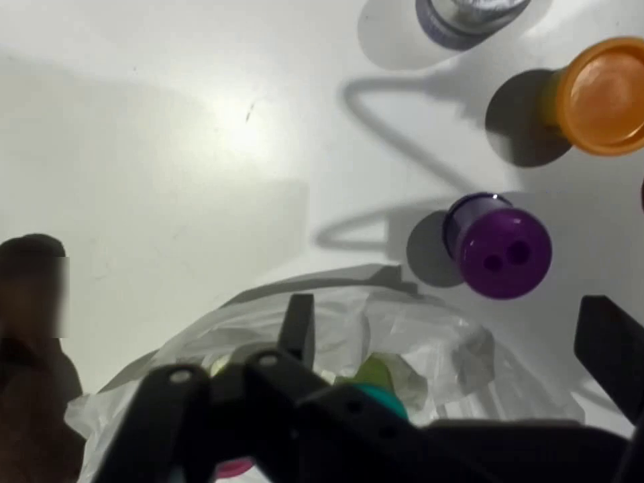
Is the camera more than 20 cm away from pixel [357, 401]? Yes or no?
no

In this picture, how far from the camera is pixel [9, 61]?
29.0 cm

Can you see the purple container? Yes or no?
yes

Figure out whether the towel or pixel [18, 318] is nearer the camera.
no towel in this image

